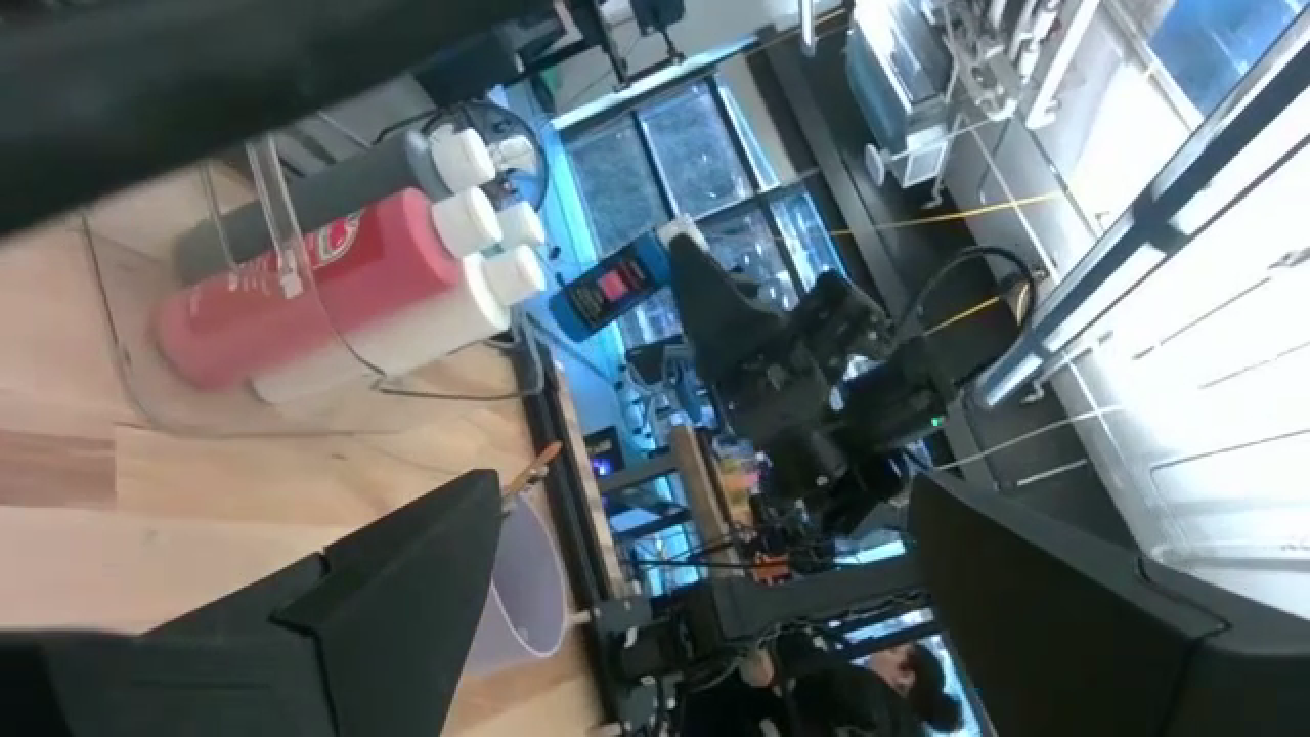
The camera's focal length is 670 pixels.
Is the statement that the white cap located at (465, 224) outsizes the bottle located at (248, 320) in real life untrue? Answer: Yes.
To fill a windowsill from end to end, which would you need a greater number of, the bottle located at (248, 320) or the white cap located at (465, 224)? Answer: The white cap.
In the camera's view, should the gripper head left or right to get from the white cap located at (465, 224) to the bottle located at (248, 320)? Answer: Left.
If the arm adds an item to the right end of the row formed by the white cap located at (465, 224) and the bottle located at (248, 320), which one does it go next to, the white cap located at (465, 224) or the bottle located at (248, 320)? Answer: The white cap.
